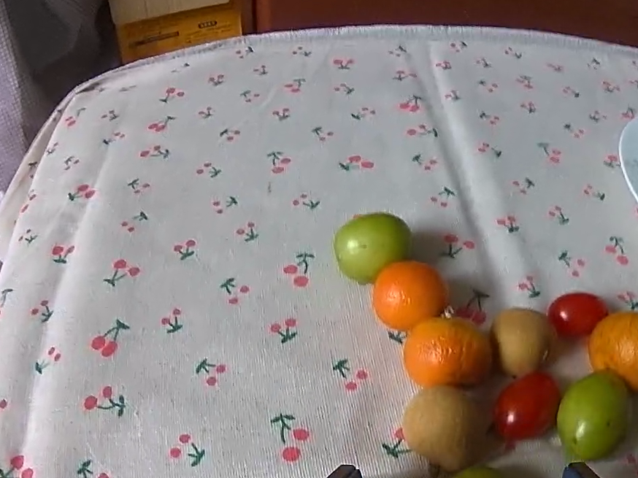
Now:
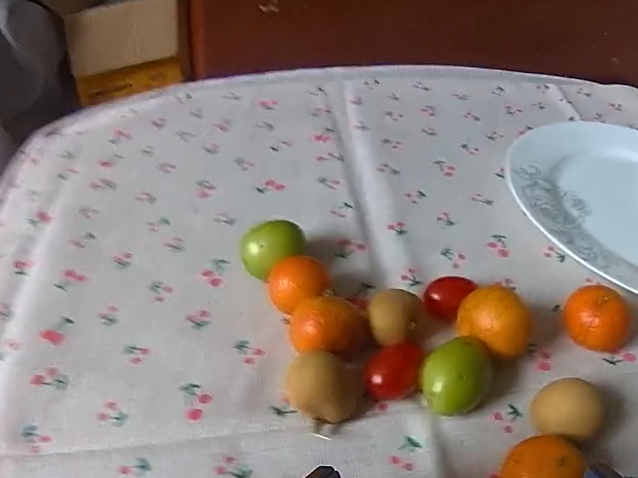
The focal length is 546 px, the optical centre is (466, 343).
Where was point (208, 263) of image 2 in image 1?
[290, 256]
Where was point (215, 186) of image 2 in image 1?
[290, 159]
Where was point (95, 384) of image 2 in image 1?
[163, 411]
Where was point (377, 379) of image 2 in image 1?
[510, 418]
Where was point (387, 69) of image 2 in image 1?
[474, 31]
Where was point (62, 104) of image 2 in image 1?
[100, 55]
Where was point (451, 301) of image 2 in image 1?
[581, 322]
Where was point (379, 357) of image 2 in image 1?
[509, 391]
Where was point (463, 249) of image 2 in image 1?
[581, 254]
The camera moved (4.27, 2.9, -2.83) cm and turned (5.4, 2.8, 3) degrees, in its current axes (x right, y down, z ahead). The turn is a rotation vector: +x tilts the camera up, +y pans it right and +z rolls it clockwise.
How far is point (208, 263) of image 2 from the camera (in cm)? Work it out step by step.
In image 1: (290, 256)
Lens distortion: too large to triangulate
Depth: about 25.4 cm
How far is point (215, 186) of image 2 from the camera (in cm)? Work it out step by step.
In image 1: (290, 159)
Lens distortion: too large to triangulate
Depth: about 29.5 cm
